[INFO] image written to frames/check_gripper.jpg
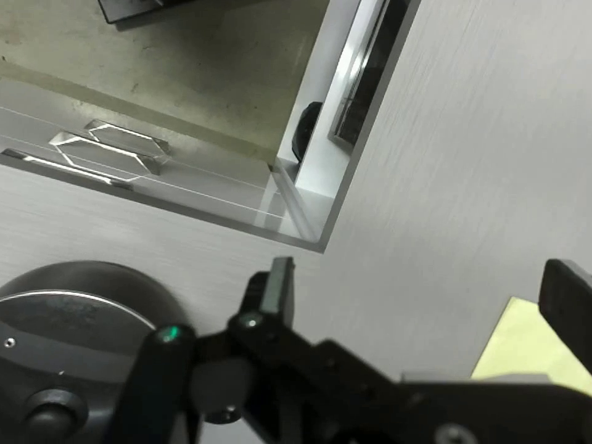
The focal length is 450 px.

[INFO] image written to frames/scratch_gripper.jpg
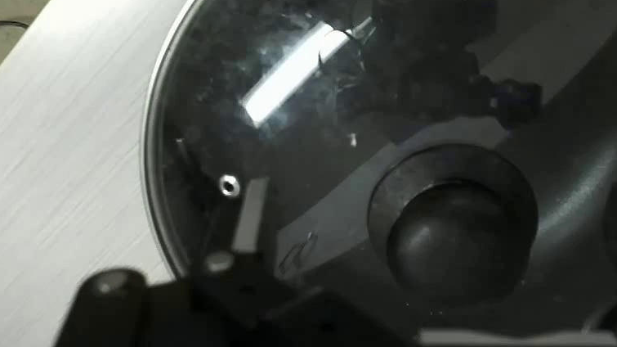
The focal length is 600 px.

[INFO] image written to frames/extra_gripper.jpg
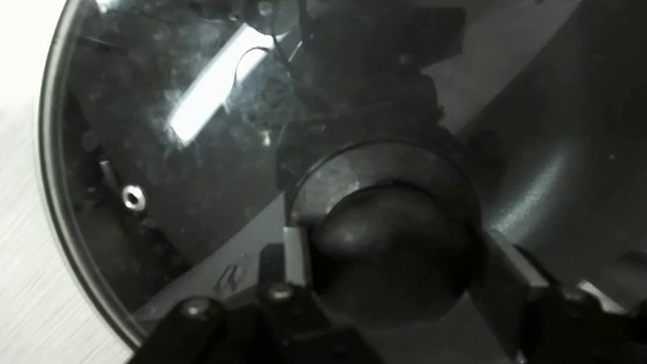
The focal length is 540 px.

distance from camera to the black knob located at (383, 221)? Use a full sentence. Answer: Relative to the camera, the black knob located at (383, 221) sits at a depth of 6.0 in.
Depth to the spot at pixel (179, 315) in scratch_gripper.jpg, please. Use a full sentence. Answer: The camera is separated from the spot at pixel (179, 315) in scratch_gripper.jpg by 4.4 in.
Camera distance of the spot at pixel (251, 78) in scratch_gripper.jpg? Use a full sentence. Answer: Along the camera's viewing axis, the spot at pixel (251, 78) in scratch_gripper.jpg is 9.4 in out.
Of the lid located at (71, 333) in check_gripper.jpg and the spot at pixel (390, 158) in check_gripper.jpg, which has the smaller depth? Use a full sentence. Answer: Looking at the lid located at (71, 333) in check_gripper.jpg and the spot at pixel (390, 158) in check_gripper.jpg, the camera sits closer to the lid located at (71, 333) in check_gripper.jpg.
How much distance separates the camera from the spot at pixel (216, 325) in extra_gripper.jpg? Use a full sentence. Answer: The estimated depth of the spot at pixel (216, 325) in extra_gripper.jpg from the camera is 4.3 in.
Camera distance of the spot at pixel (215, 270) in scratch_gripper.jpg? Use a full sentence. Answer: From the lens, the spot at pixel (215, 270) in scratch_gripper.jpg is about 4.5 in away.
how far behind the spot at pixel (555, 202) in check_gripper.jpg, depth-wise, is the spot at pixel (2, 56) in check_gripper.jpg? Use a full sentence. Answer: The camera's distance to the spot at pixel (2, 56) in check_gripper.jpg is greater than its distance to the spot at pixel (555, 202) in check_gripper.jpg by 29.3 in.
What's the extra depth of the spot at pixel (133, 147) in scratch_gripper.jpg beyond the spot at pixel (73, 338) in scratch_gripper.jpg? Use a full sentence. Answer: Behind the spot at pixel (73, 338) in scratch_gripper.jpg, at a greater camera distance, sits the spot at pixel (133, 147) in scratch_gripper.jpg, by 11.2 in.
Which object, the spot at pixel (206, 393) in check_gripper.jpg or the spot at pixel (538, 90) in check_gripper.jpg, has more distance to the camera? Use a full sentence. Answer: Of the spot at pixel (206, 393) in check_gripper.jpg and the spot at pixel (538, 90) in check_gripper.jpg, the one sitting further away is the spot at pixel (538, 90) in check_gripper.jpg.
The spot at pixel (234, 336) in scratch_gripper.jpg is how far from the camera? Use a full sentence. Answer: The distance from the camera to the spot at pixel (234, 336) in scratch_gripper.jpg is 4.2 in.
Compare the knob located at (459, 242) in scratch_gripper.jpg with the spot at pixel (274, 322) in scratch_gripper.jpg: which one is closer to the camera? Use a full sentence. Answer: Measured from the camera, the closer of the knob located at (459, 242) in scratch_gripper.jpg and the spot at pixel (274, 322) in scratch_gripper.jpg is the spot at pixel (274, 322) in scratch_gripper.jpg.
